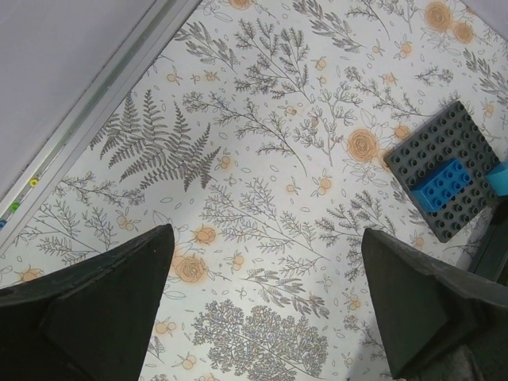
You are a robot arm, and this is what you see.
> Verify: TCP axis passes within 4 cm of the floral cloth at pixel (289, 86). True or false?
false
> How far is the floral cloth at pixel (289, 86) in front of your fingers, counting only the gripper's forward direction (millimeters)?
Roughly 265 mm.
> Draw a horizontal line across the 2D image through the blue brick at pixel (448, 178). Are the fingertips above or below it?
The fingertips appear below the blue brick at pixel (448, 178) in the 2D image.
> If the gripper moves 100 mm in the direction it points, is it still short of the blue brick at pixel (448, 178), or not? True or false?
true
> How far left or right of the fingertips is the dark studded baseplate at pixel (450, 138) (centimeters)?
It comes to 22.4 cm right.
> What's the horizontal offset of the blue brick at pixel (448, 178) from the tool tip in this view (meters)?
0.206 m right to line up with the blue brick at pixel (448, 178).
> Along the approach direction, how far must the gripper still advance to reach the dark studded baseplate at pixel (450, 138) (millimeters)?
I'd say 241 mm.
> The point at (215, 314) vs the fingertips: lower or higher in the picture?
The point at (215, 314) is lower in the picture.
